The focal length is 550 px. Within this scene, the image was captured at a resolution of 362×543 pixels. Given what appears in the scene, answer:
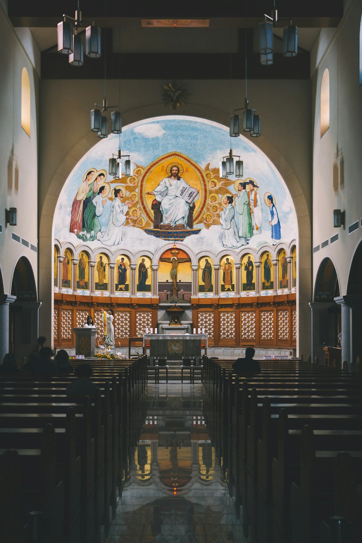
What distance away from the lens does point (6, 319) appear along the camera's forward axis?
1445 cm

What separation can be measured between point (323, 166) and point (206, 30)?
20.5 feet

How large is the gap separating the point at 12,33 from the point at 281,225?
12191mm

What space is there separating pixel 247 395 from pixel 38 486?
11.7 feet

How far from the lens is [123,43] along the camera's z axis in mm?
18859

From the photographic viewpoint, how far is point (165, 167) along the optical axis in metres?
24.5

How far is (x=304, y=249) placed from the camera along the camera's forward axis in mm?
18641

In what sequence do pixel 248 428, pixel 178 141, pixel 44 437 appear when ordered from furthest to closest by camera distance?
pixel 178 141
pixel 248 428
pixel 44 437

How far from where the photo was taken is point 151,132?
73.9 feet

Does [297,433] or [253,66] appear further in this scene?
[253,66]

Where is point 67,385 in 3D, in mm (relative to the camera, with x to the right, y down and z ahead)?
(-1593, 1603, 7758)

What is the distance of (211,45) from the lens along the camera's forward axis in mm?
18891

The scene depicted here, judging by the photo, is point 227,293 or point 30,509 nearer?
point 30,509

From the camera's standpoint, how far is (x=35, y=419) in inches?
198

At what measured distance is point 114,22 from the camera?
15953 millimetres

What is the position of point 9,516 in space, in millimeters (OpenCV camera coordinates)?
(-942, 1344, 3039)

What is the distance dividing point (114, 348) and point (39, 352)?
37.8 ft

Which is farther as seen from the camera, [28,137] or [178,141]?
[178,141]

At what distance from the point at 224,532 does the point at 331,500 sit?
99cm

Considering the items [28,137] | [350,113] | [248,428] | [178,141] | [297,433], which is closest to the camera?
[297,433]

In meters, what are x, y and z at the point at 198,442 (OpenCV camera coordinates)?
(0.25, 2.50, 8.07)

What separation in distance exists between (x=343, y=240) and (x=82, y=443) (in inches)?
439

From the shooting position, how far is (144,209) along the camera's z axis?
2519 cm
